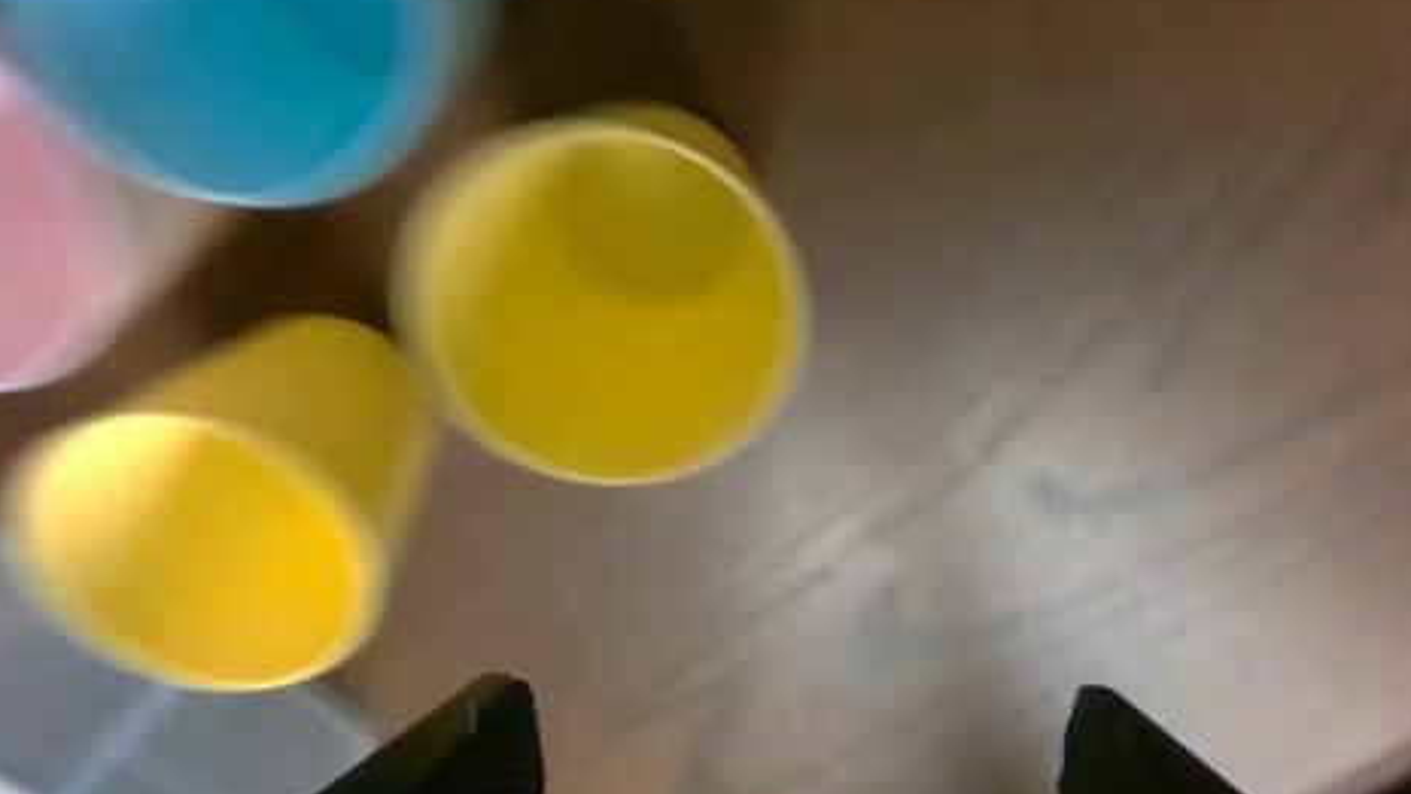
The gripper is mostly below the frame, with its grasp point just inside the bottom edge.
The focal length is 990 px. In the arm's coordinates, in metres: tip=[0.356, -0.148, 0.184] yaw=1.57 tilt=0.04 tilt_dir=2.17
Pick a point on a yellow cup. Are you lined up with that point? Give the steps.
Yellow cup: pixel (205, 512)
Going straight down, the gripper lands at: (774, 349)
Gap right in the picture ≈ -0.142 m
Gap up in the picture ≈ -0.053 m
Picture right, in the arm's axes = (cos(yaw), sin(yaw)) = (cos(1.57), sin(1.57)) = (0.001, 1.000)
Picture up, in the arm's axes = (-sin(yaw), cos(yaw)) = (-1.000, 0.001)
Move = gap right × picture right + gap up × picture up = -0.142 × (0.001, 1.000) + (-0.053) × (-1.000, 0.001) = (0.053, -0.142) m
New position = tip + move = (0.356, -0.148) + (0.053, -0.142) = (0.409, -0.290) m
Length of the move = √(0.053² + (-0.142)²) = 0.152 m
Lined up (within 0.02 m)? 0.152 ≥ 0.02, so no
